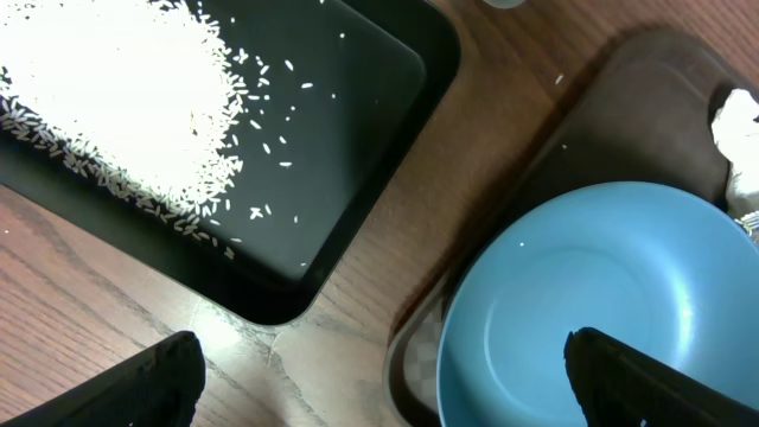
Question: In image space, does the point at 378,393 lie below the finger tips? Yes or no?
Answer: Yes.

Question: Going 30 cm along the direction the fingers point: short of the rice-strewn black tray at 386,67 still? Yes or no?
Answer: no

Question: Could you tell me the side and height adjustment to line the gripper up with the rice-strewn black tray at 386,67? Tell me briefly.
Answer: Move the gripper 0.2 cm right and 5.0 cm up.

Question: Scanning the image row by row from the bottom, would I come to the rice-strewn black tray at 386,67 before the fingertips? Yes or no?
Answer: No.

